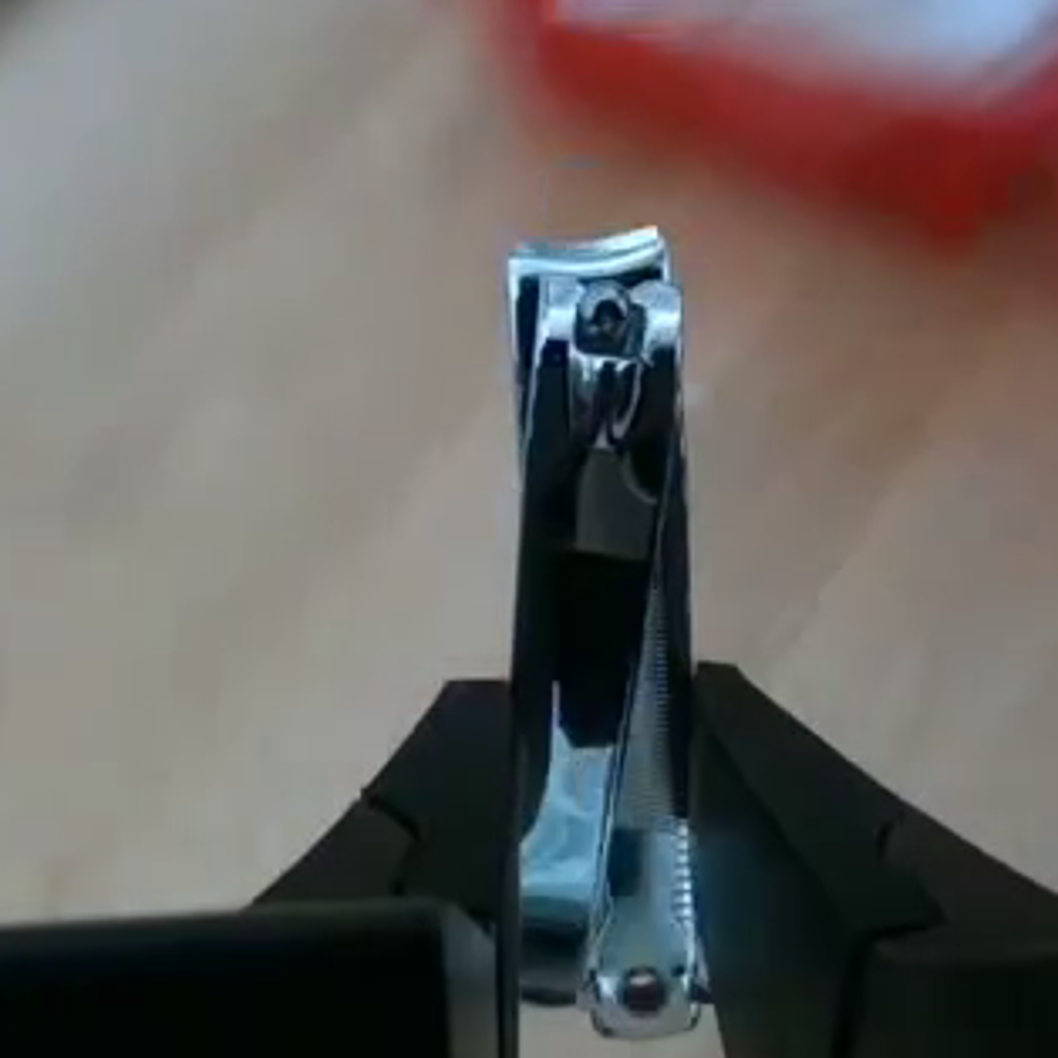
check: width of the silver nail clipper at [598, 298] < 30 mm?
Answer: Yes.
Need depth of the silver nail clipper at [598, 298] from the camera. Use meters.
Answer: The depth of the silver nail clipper at [598, 298] is 0.10 m.
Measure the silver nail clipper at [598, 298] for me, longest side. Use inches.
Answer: Measured end to end, the silver nail clipper at [598, 298] is approximately 3 in.
